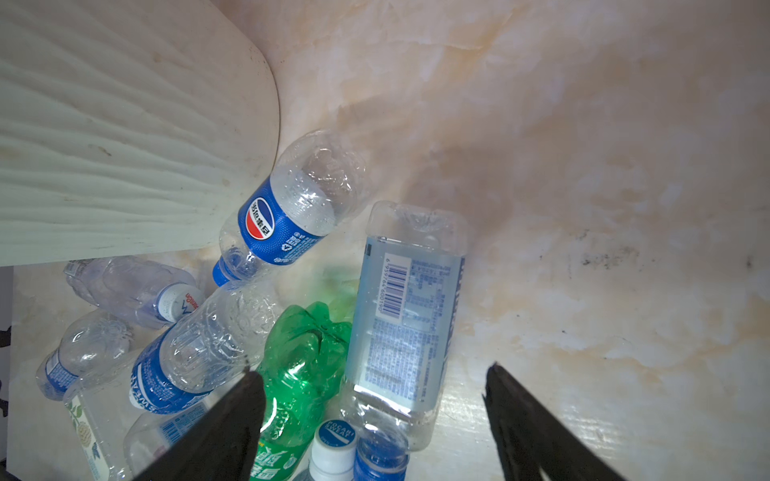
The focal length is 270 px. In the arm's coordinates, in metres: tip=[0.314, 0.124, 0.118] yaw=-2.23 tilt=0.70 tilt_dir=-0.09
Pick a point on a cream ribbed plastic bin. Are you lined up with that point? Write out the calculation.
Cream ribbed plastic bin: pixel (104, 145)
Going straight down, the gripper lands at: (410, 343)
Gap right in the image ≈ -0.143 m
Gap up in the image ≈ 0.097 m
Image right, in the arm's axes = (cos(yaw), sin(yaw)) = (cos(-2.23), sin(-2.23)) = (-0.612, -0.790)
Image up, in the arm's axes = (-sin(yaw), cos(yaw)) = (0.790, -0.612)
Move = gap right × image right + gap up × image up = -0.143 × (-0.612, -0.790) + 0.097 × (0.790, -0.612) = (0.164, 0.054) m
Target = tip + move = (0.314, 0.124) + (0.164, 0.054) = (0.478, 0.178) m
Length of the move = √(0.164² + 0.054²) = 0.173 m
Lined up (within 0.02 m)? 0.173 ≥ 0.02, so no
